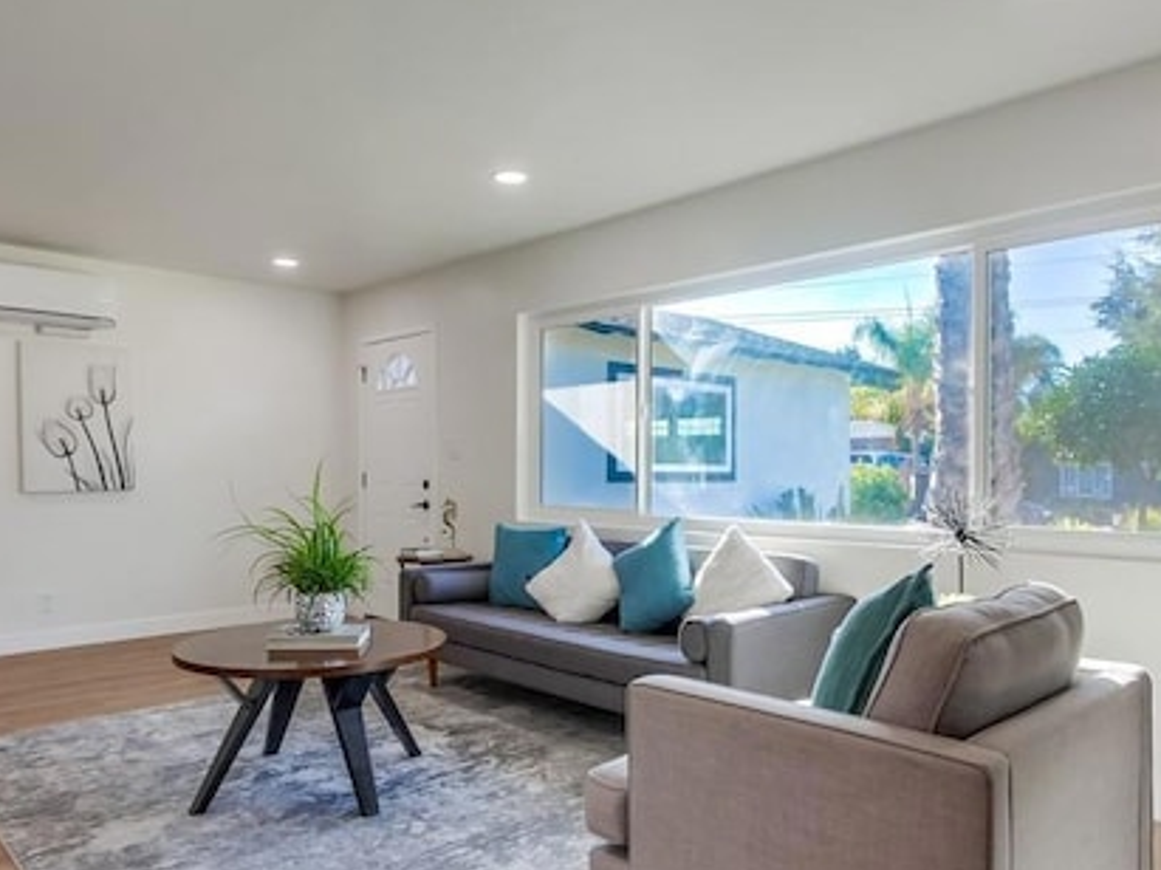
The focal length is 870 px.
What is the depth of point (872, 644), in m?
1.78
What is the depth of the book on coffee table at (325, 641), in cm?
311.5
